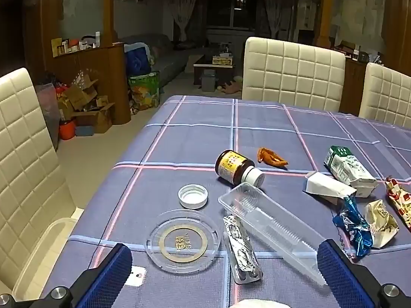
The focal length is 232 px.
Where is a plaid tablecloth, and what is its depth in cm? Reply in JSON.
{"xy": [186, 133], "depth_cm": 49.1}
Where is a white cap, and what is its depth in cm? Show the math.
Pixel: (192, 196)
Opposite edges: (178, 196), (208, 196)
Apparent size = 208 - 178 = 30 px
True size ≈ 4.3 cm
Distance from the camera = focal length · true size / apparent size = 232 · 4.3 / 30 = 33.3 cm
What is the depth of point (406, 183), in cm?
39.1
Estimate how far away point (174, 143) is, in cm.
45.1
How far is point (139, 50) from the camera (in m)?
2.374
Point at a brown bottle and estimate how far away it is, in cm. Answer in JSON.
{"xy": [237, 168], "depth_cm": 32.9}
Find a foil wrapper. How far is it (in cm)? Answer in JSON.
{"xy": [241, 249], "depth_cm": 22.8}
